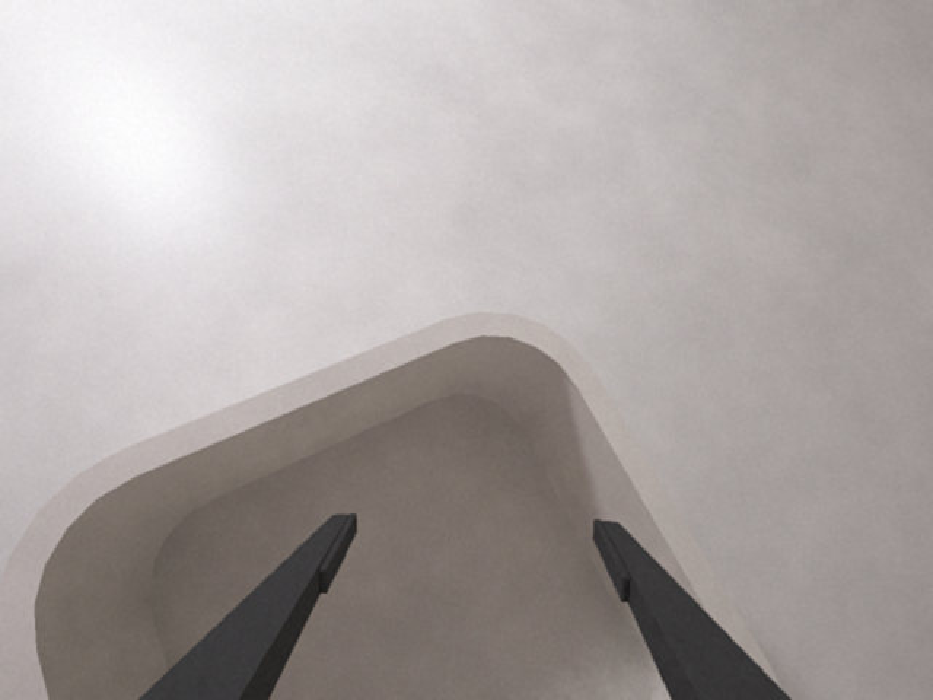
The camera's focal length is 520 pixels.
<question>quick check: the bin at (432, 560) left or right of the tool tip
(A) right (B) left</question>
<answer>B</answer>
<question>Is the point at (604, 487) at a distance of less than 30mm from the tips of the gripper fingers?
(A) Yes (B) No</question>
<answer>B</answer>
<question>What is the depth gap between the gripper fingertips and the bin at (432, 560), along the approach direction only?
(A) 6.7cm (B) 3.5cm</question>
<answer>A</answer>
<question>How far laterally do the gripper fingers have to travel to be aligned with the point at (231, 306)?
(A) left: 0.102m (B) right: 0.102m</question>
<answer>A</answer>
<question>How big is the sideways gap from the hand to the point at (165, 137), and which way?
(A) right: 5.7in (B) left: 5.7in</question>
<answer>B</answer>
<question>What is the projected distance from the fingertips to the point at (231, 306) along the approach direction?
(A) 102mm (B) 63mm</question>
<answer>A</answer>
